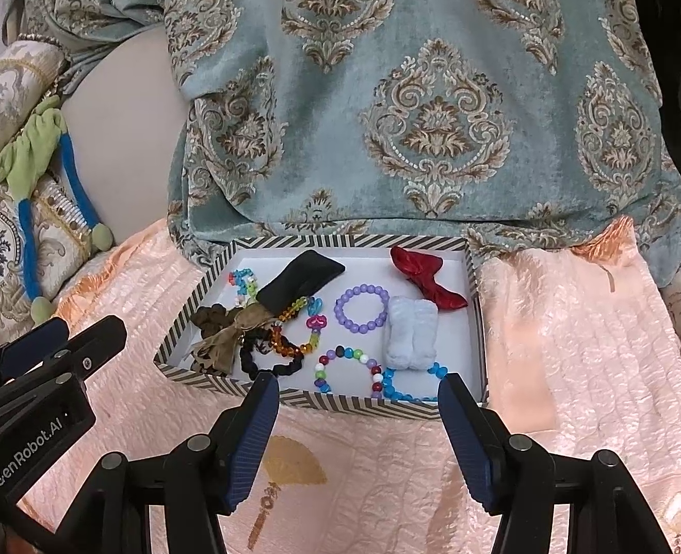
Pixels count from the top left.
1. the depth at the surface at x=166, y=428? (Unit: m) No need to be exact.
0.26
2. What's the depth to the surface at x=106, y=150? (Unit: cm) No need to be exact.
57
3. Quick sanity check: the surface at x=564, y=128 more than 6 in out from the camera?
yes
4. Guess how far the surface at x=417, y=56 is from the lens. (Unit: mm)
371
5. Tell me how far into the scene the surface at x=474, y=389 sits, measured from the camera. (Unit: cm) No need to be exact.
25
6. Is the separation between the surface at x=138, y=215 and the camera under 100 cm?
yes
